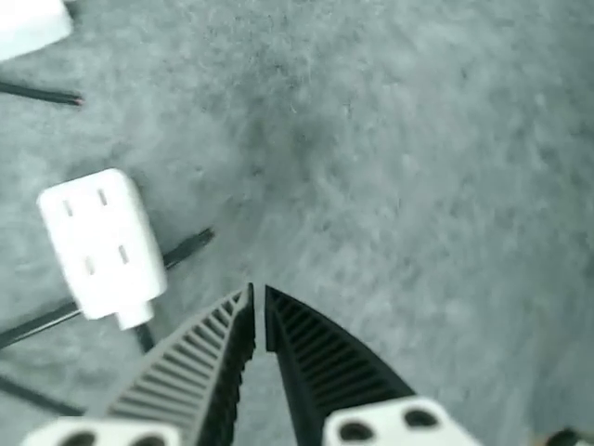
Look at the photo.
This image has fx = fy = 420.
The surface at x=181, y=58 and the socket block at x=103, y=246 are 3.2 inches apart.
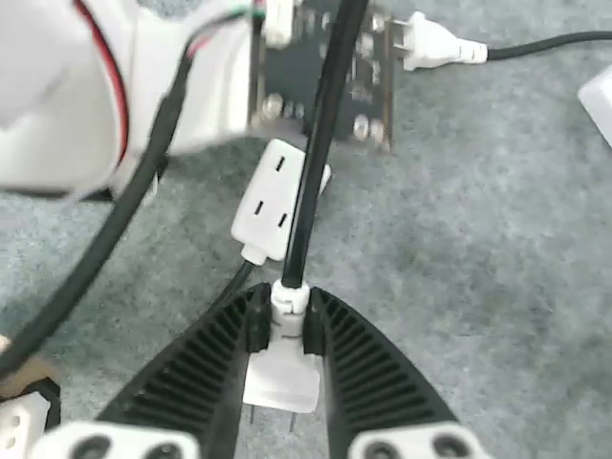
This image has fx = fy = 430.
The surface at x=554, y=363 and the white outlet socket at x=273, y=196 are 6.2 inches apart.
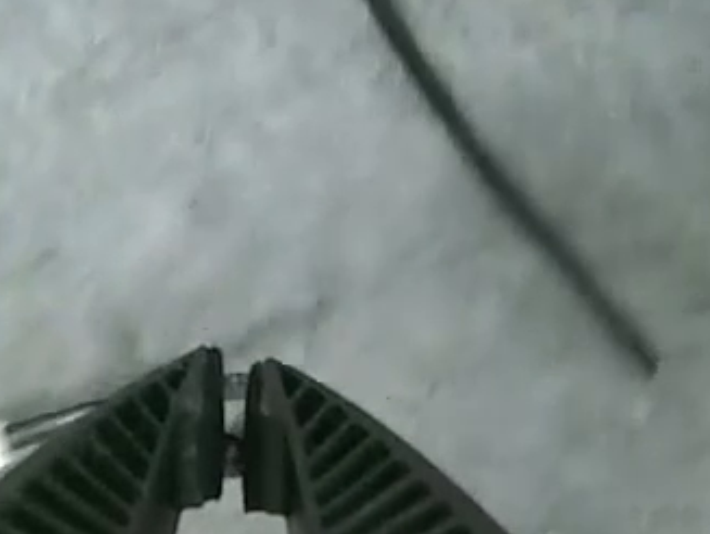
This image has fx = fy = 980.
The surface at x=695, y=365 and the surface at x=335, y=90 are 4.4 inches apart.
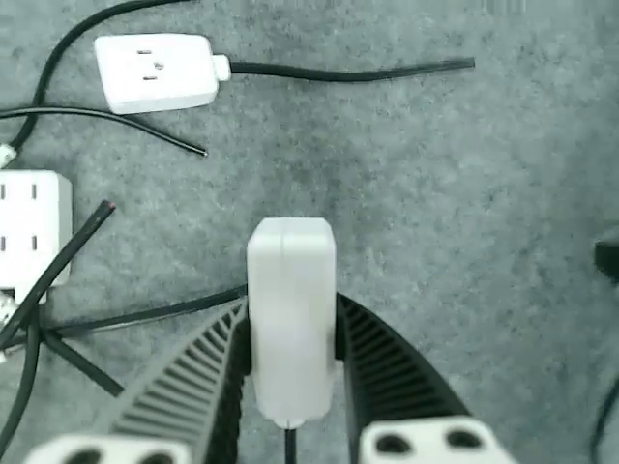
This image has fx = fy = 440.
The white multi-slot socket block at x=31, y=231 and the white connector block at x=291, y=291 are 5.3 inches apart.
